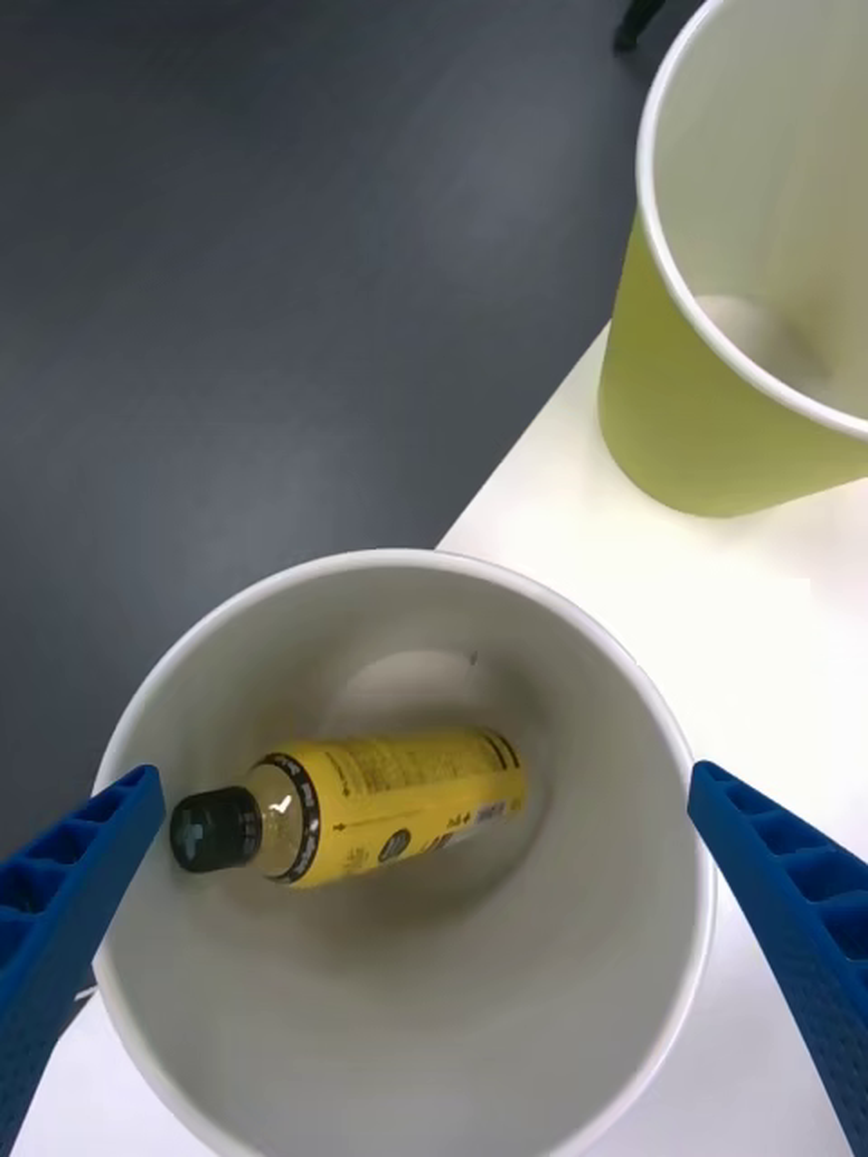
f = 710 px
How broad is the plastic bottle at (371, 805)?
2.4 in.

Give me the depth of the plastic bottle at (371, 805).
12.2 in.

